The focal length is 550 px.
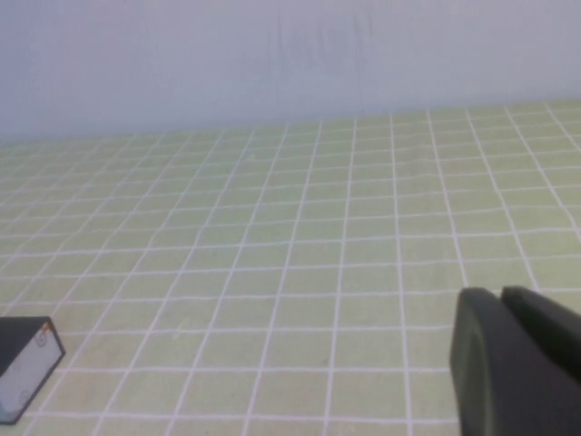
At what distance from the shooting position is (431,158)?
0.63 meters

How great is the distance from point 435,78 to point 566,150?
7.39 inches

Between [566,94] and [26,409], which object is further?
[566,94]

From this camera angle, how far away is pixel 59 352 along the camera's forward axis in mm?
420

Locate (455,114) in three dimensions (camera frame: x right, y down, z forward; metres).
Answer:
(0.222, -0.153, 0.739)

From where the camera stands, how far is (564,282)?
1.374ft

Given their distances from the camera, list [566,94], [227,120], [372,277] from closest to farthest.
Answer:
[372,277] → [566,94] → [227,120]

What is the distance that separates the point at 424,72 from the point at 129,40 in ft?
1.29

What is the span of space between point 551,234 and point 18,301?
46.7 centimetres

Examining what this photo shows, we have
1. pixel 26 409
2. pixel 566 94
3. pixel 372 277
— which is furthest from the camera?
pixel 566 94

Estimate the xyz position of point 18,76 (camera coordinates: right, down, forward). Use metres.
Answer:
(-0.391, -0.222, 0.804)

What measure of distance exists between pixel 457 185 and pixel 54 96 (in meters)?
0.59

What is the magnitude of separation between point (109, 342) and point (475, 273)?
29.3 centimetres

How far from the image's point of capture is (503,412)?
0.07 m

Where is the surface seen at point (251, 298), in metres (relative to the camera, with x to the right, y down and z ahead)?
(-0.030, 0.056, 0.453)

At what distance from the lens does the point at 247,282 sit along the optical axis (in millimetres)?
472

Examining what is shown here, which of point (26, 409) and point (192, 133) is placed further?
point (192, 133)

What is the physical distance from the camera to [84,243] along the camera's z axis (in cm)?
56.5

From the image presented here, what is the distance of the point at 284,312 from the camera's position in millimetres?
433

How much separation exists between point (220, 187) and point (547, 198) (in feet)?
1.13

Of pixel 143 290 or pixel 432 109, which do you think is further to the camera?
pixel 432 109

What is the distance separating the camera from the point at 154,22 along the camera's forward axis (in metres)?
0.73

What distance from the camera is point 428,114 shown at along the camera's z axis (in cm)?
74.5
